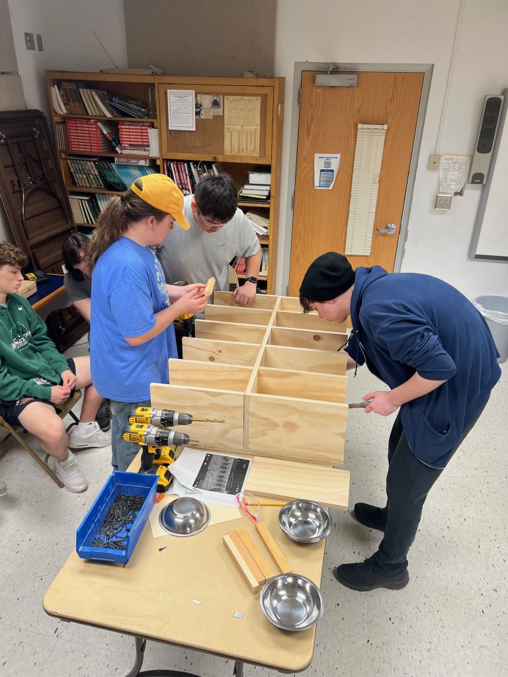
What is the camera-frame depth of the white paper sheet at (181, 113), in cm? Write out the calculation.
Edges: (181, 89), (181, 131)
Real size across the line of sight ≈ 32.9 cm
Size in pixels = 131 − 89 = 42 px
Focal length ≈ 450 px
Distance from the camera = focal length × real size ÷ size in pixels = 450 × 32.9 ÷ 42 = 352.5 cm
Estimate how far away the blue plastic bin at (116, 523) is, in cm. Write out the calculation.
Edges: (135, 472), (94, 562)
Real size across the line of sight ≈ 29.5 cm
Size in pixels = √((135 − 94)² + (562 − 472)²) = 99 px
Distance from the camera = focal length × real size ÷ size in pixels = 450 × 29.5 ÷ 99 = 134.1 cm
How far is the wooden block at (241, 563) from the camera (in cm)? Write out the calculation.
Edges: (226, 534), (258, 591)
Real size across the line of sight ≈ 18.1 cm
Size in pixels = √((258 − 226)² + (591 − 534)²) = 65 px
Distance from the camera = focal length × real size ÷ size in pixels = 450 × 18.1 ÷ 65 = 125.3 cm
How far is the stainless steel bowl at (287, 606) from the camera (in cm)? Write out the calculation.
Edges: (260, 602), (323, 602)
Real size across the line of sight ≈ 16.4 cm
Size in pixels = 323 − 260 = 63 px
Distance from the camera = focal length × real size ÷ size in pixels = 450 × 16.4 ÷ 63 = 117.1 cm
